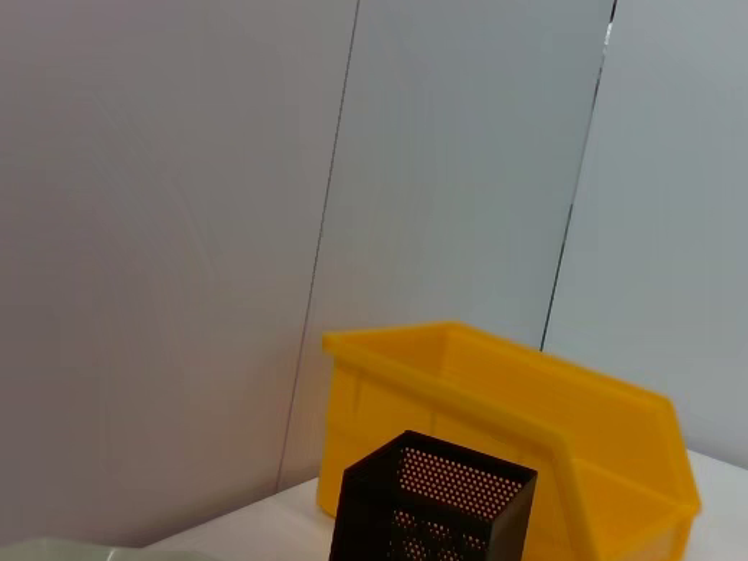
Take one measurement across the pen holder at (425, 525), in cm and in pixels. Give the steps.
Real size ≈ 8.9 cm
Opposite edges: (337, 509), (523, 539)
Apparent size = sqrt((523 - 337)^2 + (539 - 509)^2) = 188 px
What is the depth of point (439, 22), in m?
0.66
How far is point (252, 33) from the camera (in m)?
0.50
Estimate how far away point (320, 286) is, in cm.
60.3
